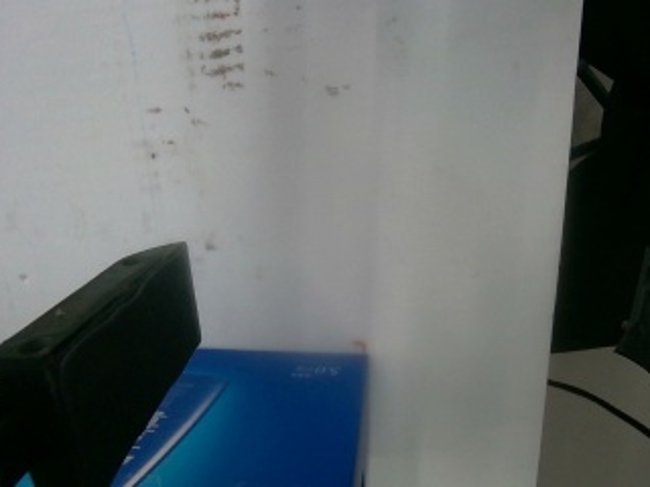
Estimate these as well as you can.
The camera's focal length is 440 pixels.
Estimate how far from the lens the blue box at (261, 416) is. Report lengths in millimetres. 268
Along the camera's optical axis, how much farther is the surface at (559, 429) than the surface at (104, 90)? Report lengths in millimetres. 732
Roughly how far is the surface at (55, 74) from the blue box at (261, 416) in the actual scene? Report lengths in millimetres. 274
